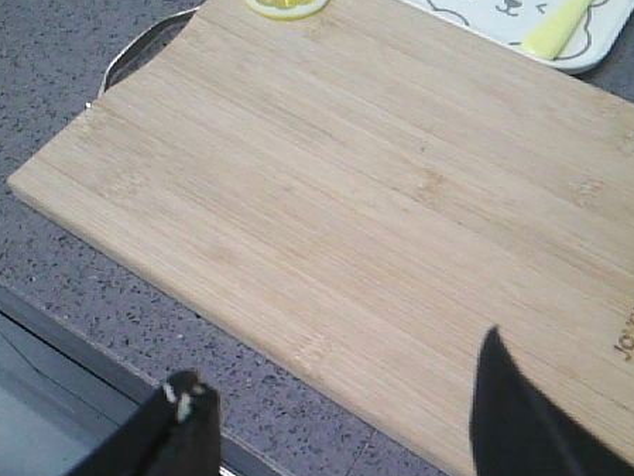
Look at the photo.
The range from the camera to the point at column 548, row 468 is 8 cm.
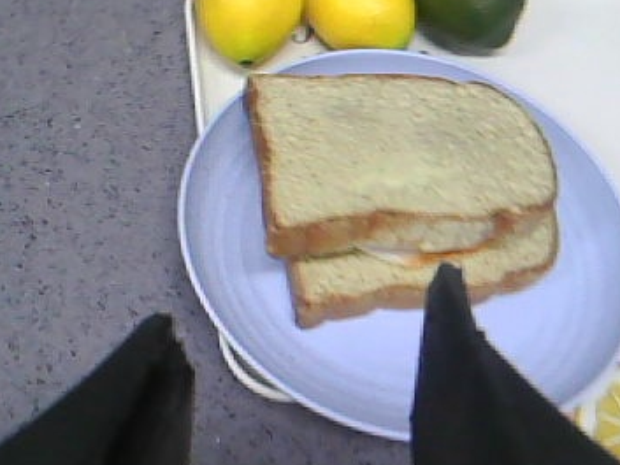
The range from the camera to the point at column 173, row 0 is 51 cm.
